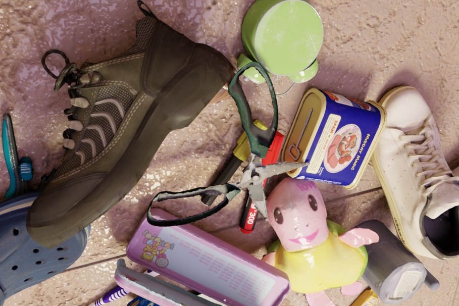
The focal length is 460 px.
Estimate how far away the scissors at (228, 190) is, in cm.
51.6
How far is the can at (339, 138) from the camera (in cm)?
57.8
